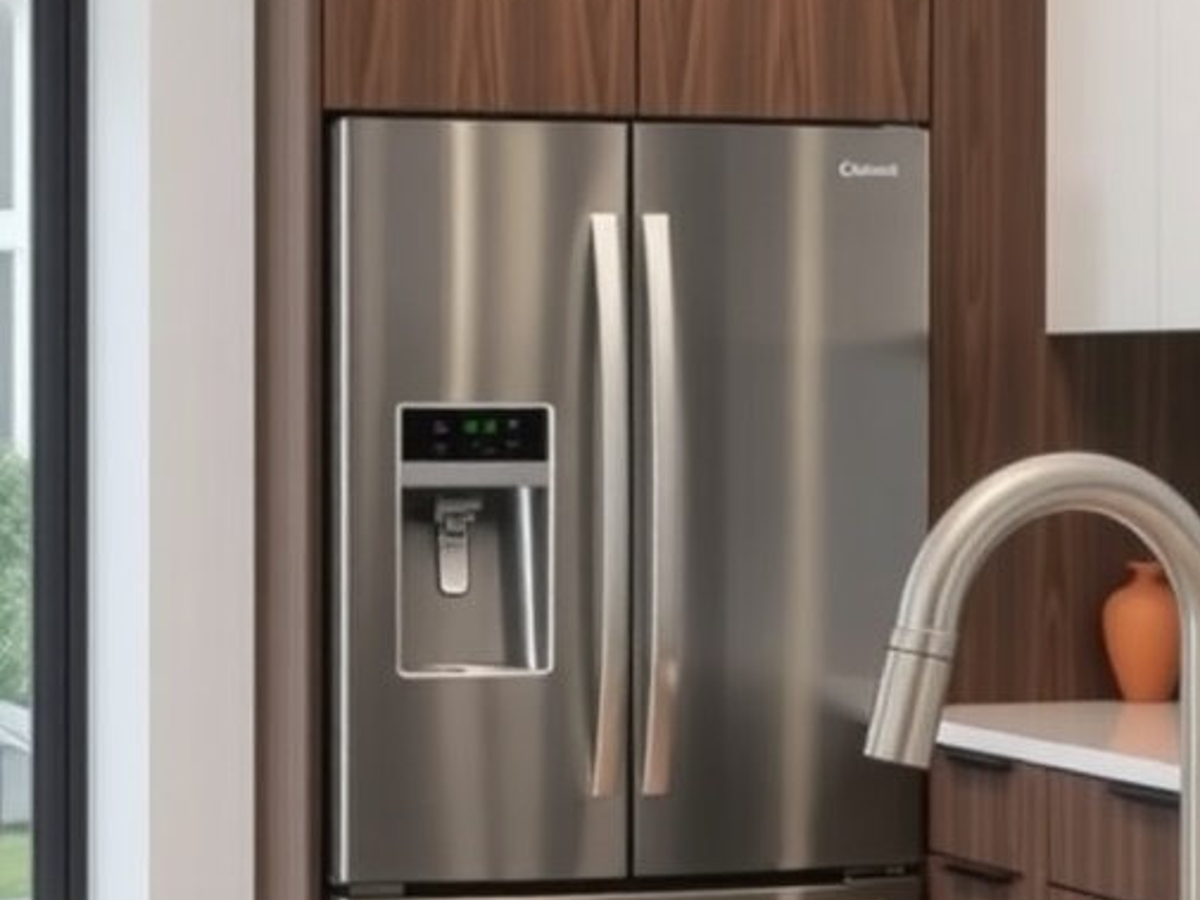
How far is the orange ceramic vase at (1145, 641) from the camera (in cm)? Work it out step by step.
Edges: (1138, 560), (1143, 705)
Actual span ≈ 22.0 cm
Apparent span = √((1143 − 1138)² + (705 − 560)²) = 145 px
Focal length ≈ 3730 px
Distance from the camera = focal length × actual span ÷ apparent span = 3730 × 22.0 ÷ 145 = 565.9 cm
